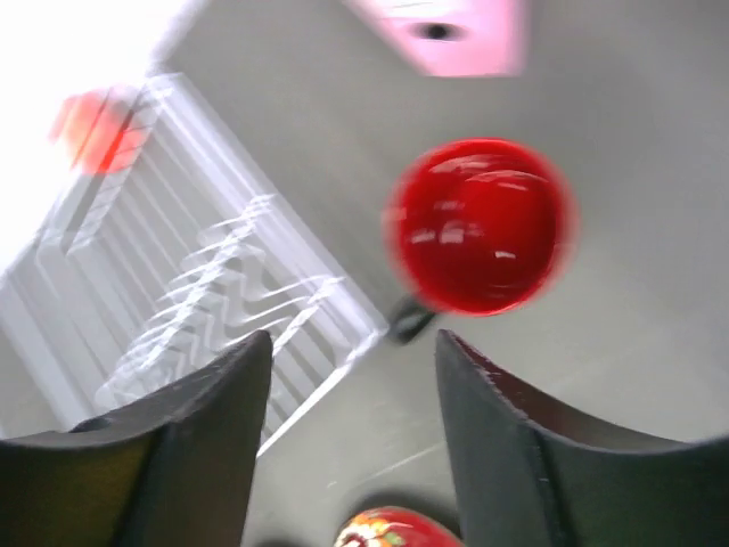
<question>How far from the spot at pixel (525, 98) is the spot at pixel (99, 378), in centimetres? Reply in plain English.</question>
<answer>63.0 cm or so.</answer>
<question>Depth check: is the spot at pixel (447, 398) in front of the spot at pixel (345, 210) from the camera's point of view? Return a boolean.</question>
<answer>True</answer>
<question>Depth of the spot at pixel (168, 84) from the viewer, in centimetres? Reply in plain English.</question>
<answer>It's 50.5 cm away.</answer>
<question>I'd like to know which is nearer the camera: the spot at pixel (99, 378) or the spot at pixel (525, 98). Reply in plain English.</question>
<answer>The spot at pixel (525, 98) sits closer.</answer>
